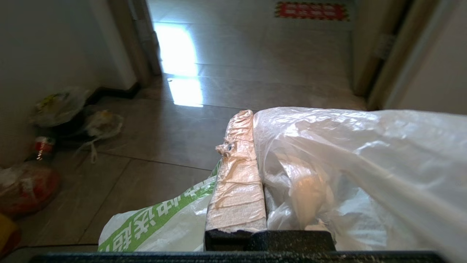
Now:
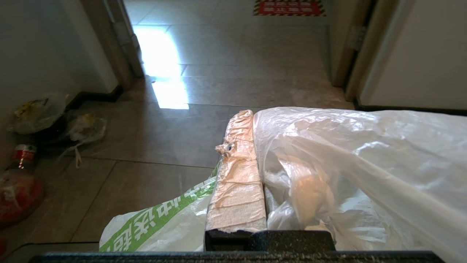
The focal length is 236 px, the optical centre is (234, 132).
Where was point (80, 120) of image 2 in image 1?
[98, 116]
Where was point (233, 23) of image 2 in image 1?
[253, 25]
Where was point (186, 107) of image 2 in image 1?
[202, 108]
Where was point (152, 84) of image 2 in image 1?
[169, 83]
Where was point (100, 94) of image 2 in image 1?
[118, 90]
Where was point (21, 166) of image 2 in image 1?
[39, 157]
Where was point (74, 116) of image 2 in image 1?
[92, 111]
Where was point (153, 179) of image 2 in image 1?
[165, 179]
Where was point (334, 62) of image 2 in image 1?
[357, 70]
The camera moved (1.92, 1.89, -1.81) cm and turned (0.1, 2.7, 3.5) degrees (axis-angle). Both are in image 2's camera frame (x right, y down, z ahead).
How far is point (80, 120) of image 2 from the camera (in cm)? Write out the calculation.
Same point in image 1: (98, 116)
Lens distortion: small
Corrected for the turn = (98, 116) rotated by (-0.1, -2.7, -3.5) degrees = (82, 125)
Parallax in y = 125 − 120 = 5 px, too small to triangulate
Depth ≈ 95.0 cm
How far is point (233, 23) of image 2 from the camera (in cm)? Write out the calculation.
Same point in image 1: (253, 25)
Lens distortion: small
Corrected for the turn = (253, 25) rotated by (-0.1, -2.7, -3.5) degrees = (235, 25)
Parallax in x = 235 − 233 = 2 px, too small to triangulate
Depth ≈ 187.5 cm
